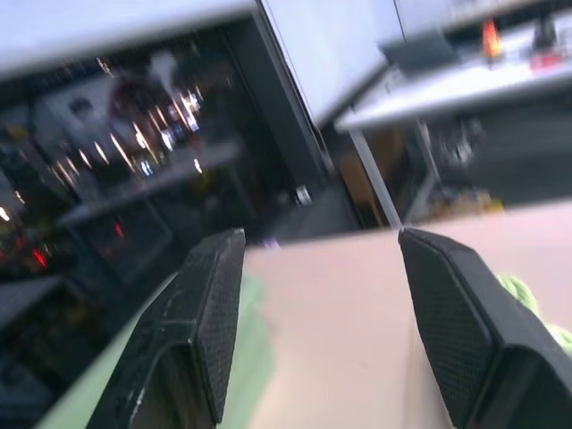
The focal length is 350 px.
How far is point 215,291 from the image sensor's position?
7.3 cm

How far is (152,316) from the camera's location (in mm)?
65

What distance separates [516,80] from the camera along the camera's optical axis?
98.3cm

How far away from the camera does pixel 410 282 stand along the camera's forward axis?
0.10m

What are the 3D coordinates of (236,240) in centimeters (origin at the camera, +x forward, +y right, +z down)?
(9.3, -1.3, 0.7)

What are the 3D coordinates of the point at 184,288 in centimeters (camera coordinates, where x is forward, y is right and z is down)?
(7.1, -2.0, 1.5)

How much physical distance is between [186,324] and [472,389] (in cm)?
5.4

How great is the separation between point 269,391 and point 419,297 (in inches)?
15.19

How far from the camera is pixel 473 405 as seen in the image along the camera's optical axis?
0.07 metres

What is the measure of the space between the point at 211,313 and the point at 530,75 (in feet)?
3.98

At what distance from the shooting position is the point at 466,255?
0.254 feet

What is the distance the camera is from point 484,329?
6.1 centimetres

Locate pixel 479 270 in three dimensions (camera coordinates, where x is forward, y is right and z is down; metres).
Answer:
(0.072, 0.040, 0.011)

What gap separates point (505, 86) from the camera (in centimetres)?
98.6

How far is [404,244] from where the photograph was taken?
4.07 inches

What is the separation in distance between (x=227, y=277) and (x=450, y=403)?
0.06 metres

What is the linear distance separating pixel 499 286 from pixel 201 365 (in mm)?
59
